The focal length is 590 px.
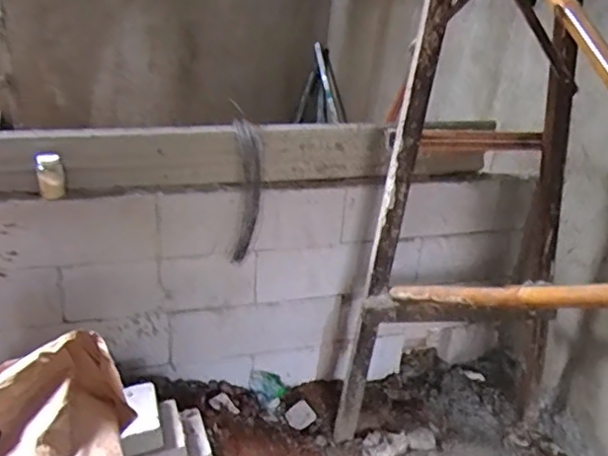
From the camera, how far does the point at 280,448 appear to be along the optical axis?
6.016 feet

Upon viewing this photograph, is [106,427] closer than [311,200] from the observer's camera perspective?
Yes

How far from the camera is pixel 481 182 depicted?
6.607 feet

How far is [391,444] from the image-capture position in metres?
1.929

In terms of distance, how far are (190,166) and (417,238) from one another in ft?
2.597

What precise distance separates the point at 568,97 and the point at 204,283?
3.905ft

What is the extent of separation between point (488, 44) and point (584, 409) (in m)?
1.389

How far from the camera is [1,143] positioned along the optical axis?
1.480 m

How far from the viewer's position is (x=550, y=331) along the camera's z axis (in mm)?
2016

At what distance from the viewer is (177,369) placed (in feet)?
6.256

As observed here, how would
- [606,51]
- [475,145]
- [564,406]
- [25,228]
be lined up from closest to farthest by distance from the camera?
[606,51]
[25,228]
[475,145]
[564,406]

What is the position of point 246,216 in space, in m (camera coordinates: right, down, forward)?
(-0.170, -0.033, 1.739)

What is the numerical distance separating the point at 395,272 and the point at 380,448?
0.574 metres

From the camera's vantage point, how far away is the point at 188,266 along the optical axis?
178.6 centimetres

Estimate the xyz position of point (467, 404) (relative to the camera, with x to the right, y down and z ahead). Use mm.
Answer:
(578, 624, 2105)

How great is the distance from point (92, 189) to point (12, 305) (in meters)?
0.391

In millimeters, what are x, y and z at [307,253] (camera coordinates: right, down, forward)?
(10, 79, 1868)

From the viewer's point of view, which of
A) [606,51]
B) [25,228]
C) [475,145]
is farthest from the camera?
[475,145]

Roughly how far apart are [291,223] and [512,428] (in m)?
1.038

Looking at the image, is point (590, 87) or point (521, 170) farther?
point (521, 170)

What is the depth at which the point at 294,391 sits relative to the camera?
2.067m

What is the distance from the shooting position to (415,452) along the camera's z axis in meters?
1.909

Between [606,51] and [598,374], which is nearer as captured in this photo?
[606,51]
